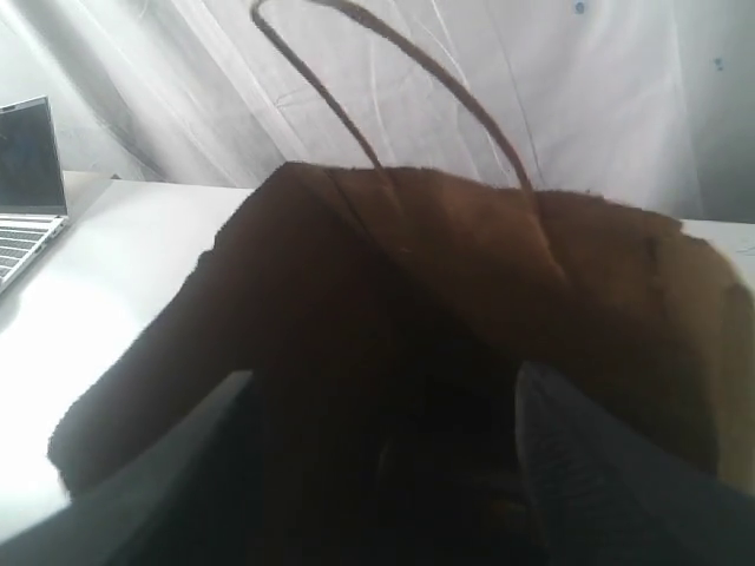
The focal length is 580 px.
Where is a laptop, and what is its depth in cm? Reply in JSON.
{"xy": [32, 197], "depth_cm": 98.9}
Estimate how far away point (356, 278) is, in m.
0.321
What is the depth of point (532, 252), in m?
0.224
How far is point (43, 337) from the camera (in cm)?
74.7
